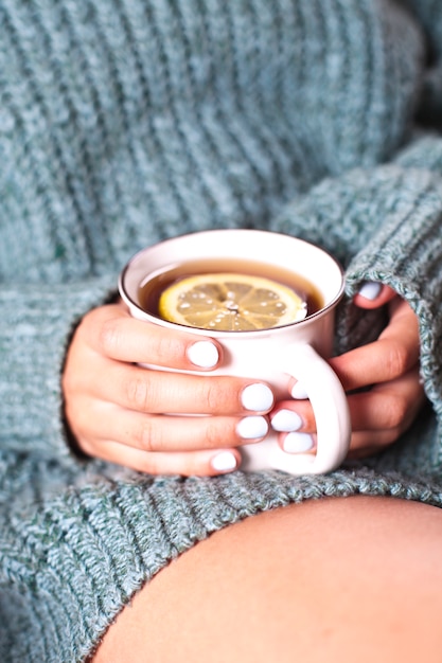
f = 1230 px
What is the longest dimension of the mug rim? Approximately 0.087 meters.
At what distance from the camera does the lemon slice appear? 0.494 meters, roughly.
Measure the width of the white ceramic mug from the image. 0.080 meters wide.
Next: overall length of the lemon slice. That's around 0.059 meters.
